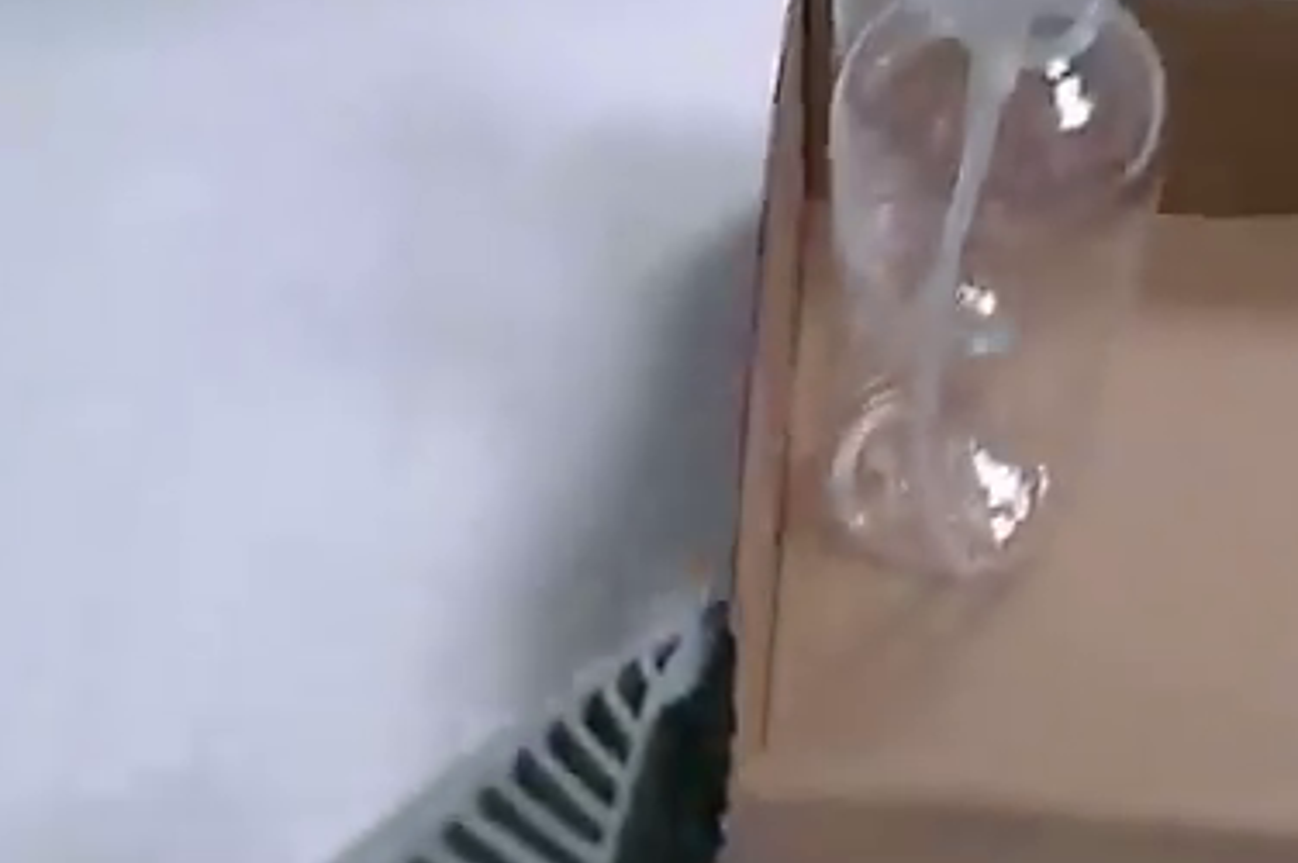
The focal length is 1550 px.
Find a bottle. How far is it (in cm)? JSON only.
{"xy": [999, 98], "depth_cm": 19.4}
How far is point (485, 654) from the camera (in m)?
0.23
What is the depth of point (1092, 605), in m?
0.24
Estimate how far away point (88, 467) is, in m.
0.25
